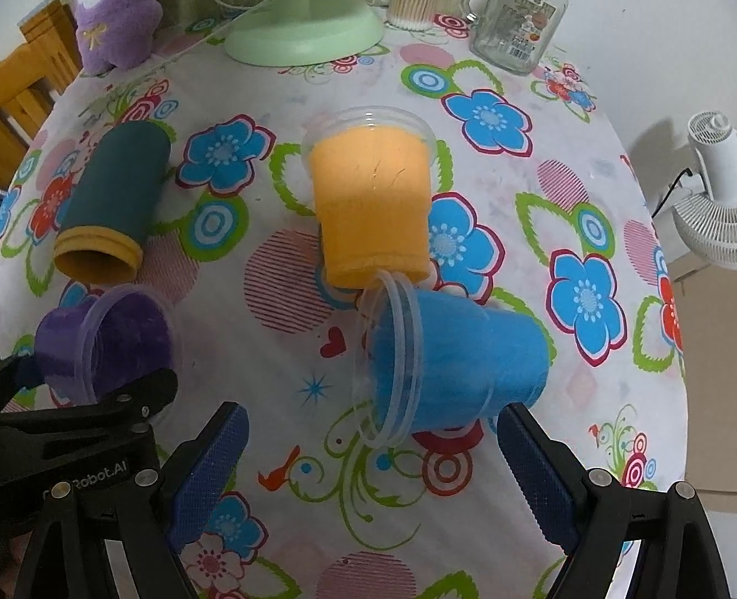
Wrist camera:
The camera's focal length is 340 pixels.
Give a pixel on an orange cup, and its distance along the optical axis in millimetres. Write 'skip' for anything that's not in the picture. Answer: <374, 208>, 154 millimetres
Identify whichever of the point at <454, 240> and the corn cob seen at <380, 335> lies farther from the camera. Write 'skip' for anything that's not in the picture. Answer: skip
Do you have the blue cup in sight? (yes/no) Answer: Yes
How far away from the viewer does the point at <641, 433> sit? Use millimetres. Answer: 179 millimetres
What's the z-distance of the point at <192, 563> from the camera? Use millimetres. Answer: 137 millimetres
